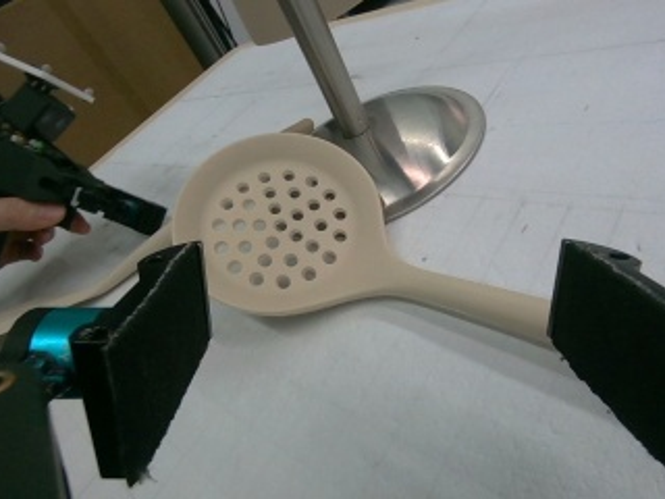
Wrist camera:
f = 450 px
The z-distance from the camera to the spot at (476, 188) is 220 millimetres.
The z-distance from the camera to the perforated beige skimmer at pixel (281, 235) is 224 millimetres.
The z-distance from the camera to the spot at (179, 181) is 396 millimetres.
The z-distance from the camera to the spot at (377, 260) is 203 millimetres.
The z-distance from the camera to the spot at (647, 217) is 168 millimetres.
The z-distance from the camera to the spot at (358, 477) is 147 millimetres.
